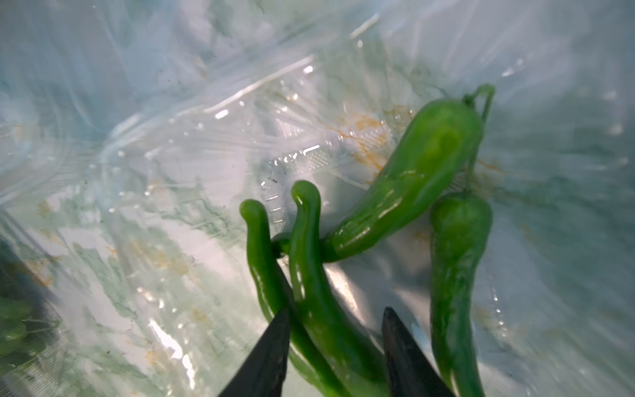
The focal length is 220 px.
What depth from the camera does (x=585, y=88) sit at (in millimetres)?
77

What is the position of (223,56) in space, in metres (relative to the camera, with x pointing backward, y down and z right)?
(-0.109, -0.064, -0.052)

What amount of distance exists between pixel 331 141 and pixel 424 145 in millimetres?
43

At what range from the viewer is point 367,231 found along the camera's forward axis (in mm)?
82

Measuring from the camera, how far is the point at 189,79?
0.117 metres

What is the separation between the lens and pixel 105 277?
0.541 feet

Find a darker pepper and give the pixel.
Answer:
[457,258]

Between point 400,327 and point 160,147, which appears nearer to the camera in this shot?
point 400,327

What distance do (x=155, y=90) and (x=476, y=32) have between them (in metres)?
0.157

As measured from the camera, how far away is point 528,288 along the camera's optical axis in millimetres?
92

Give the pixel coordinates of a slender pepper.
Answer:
(308, 261)

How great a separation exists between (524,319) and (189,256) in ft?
0.580

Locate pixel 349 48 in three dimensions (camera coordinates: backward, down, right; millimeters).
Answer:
(-94, -58, 9)

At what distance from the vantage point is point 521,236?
9.0 centimetres

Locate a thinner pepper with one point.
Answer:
(255, 247)

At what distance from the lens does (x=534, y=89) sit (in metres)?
0.080

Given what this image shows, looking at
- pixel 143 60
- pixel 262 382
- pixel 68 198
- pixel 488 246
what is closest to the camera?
pixel 262 382

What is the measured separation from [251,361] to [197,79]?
12.2cm

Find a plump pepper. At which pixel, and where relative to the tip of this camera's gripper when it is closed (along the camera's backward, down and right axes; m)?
[422,165], offset (0.022, -0.060, 0.030)

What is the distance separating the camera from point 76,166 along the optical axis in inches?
5.96

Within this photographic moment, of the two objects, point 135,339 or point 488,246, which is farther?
point 135,339
